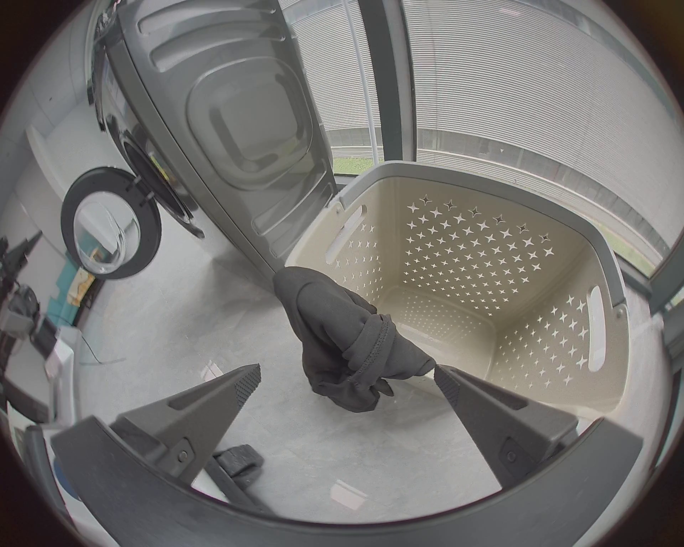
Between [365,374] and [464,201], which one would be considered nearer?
[365,374]

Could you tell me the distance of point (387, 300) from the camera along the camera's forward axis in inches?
19.30

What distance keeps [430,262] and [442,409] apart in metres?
0.329

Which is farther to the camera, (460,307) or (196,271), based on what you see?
(196,271)

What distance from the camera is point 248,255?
378mm

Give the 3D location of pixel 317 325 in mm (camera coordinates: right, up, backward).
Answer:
(-20, -41, -139)

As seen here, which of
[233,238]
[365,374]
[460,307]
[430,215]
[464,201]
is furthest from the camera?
[460,307]

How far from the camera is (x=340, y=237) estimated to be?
0.252 meters

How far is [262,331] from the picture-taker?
527 mm

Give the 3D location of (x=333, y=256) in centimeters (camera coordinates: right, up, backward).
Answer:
(-1.3, 2.2, -24.5)

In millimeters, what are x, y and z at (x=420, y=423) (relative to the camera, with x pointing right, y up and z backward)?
(168, -329, -315)

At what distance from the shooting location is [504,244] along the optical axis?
0.783 feet

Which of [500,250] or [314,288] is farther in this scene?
[500,250]

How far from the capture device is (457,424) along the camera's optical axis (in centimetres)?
29.1

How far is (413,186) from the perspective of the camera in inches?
10.48

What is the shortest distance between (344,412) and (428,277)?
0.372m

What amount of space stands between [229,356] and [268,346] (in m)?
0.151

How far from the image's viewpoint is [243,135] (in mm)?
267

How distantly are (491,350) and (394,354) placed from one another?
408 mm

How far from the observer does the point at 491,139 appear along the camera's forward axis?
1.323ft

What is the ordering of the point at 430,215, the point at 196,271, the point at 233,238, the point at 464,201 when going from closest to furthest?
the point at 464,201 → the point at 430,215 → the point at 233,238 → the point at 196,271

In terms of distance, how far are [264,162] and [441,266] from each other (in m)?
0.429

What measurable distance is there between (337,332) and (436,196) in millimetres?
255
